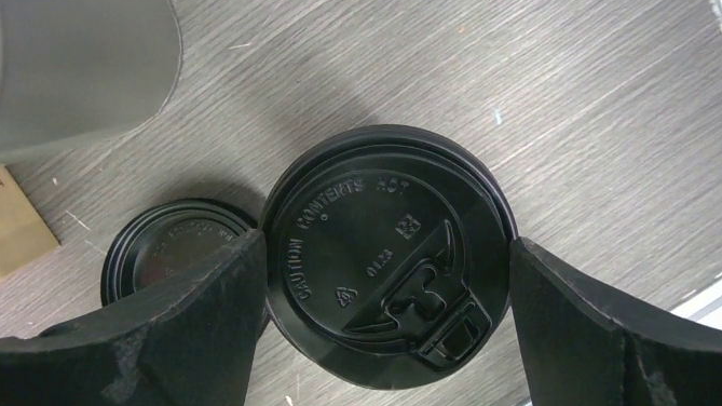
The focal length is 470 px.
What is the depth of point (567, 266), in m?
0.12
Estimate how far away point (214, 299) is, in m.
0.10
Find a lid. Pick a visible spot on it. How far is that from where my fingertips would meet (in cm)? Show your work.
Where the fingertips would meet: at (388, 246), depth ≈ 14.9 cm
Lid: at (389, 221), depth ≈ 14.8 cm
Ahead = object depth - fingertip depth = 14.8 - 14.9 = -0.1 cm
Right of the fingertips ≈ 0.0 cm
Down from the fingertips ≈ -0.8 cm
Distance = sqrt(ahead^2 + right^2 + down^2) = sqrt((-0.1)^2 + 0.0^2 + (-0.8)^2) = 0.8 cm
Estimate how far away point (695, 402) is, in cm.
5.7
